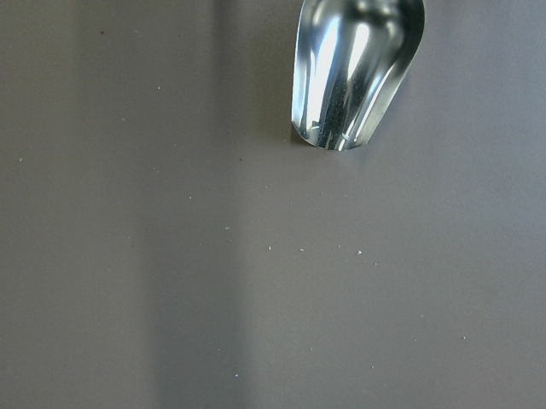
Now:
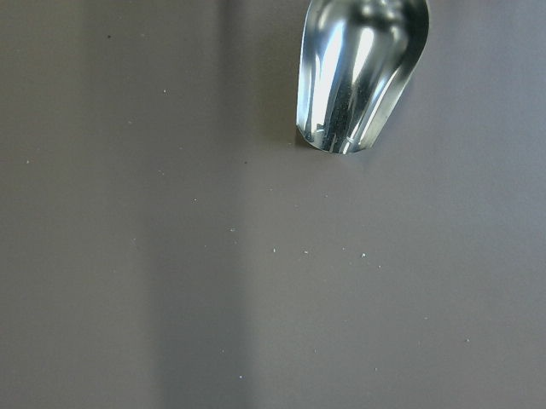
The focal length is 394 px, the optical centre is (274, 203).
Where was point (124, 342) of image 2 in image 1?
[118, 341]
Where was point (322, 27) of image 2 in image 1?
[316, 23]
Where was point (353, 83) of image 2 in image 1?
[349, 79]
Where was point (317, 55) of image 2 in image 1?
[312, 51]
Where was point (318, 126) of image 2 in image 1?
[314, 123]
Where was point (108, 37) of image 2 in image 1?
[101, 33]
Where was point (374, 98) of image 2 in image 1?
[369, 94]
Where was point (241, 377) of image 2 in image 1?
[236, 375]
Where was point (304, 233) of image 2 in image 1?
[300, 231]
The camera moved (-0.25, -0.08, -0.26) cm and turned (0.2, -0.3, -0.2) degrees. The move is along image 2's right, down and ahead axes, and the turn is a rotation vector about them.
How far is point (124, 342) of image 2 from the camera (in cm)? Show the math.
Match in image 1: (118, 341)
Lens distortion: small
Without the rotation = (118, 341) rotated by (-0.2, 0.3, 0.2) degrees = (120, 342)
Parallax in x = 120 − 124 = -4 px, too small to triangulate
Depth ≈ 36.9 cm
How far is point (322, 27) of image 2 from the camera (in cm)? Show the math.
Match in image 1: (316, 23)
Lens distortion: small
Without the rotation = (316, 23) rotated by (-0.2, 0.3, 0.2) degrees = (319, 25)
Parallax in x = 319 − 322 = -3 px, too small to triangulate
Depth ≈ 32.0 cm
